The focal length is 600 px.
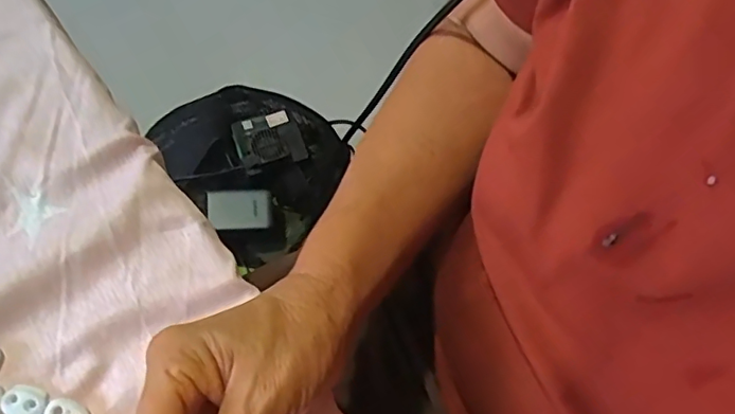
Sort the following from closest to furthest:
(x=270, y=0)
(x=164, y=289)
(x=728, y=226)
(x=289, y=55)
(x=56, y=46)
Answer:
1. (x=728, y=226)
2. (x=164, y=289)
3. (x=56, y=46)
4. (x=270, y=0)
5. (x=289, y=55)

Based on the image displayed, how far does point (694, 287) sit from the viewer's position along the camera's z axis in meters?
0.221

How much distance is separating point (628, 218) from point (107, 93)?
30.5 centimetres

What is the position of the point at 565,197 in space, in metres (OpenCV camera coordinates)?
(0.081, -0.004, 0.258)

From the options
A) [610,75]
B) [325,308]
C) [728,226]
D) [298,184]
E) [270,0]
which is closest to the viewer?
[728,226]

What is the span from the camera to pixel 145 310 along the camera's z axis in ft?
1.032

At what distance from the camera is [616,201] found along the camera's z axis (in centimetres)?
24.2

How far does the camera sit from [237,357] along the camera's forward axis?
24.9 cm

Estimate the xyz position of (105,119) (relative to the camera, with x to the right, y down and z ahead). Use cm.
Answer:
(-16.2, -5.4, 36.0)

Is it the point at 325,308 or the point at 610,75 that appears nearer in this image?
the point at 610,75

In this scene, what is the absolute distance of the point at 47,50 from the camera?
373 mm

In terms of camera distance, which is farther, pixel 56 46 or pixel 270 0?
pixel 270 0

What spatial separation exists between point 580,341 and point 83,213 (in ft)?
0.874

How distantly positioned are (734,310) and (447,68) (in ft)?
0.695

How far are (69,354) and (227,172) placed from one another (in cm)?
40.2

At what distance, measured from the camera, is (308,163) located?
2.335 feet

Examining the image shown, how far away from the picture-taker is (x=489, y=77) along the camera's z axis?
363 mm

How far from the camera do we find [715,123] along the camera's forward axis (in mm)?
207

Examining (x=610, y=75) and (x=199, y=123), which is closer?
(x=610, y=75)

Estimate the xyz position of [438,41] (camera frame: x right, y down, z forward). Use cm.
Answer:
(4.2, -10.0, 37.5)

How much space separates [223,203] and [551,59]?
0.471m

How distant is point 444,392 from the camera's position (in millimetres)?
383

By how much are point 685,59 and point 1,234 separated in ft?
1.107
